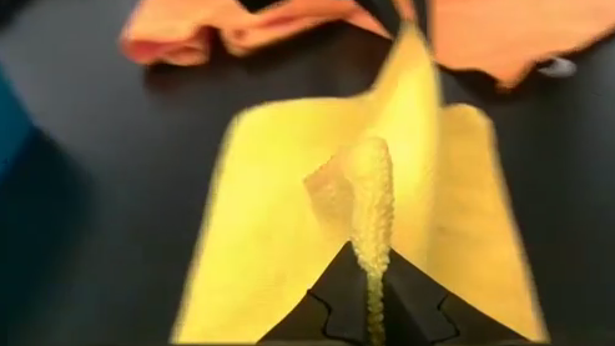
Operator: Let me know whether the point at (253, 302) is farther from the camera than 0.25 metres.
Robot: Nope
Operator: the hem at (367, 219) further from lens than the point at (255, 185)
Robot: Nope
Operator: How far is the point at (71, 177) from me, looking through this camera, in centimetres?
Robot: 29.2 centimetres
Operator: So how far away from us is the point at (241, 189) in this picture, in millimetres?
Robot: 225 millimetres
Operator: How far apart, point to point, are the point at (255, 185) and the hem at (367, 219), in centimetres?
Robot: 13.6 centimetres
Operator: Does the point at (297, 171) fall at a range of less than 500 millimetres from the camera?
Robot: Yep
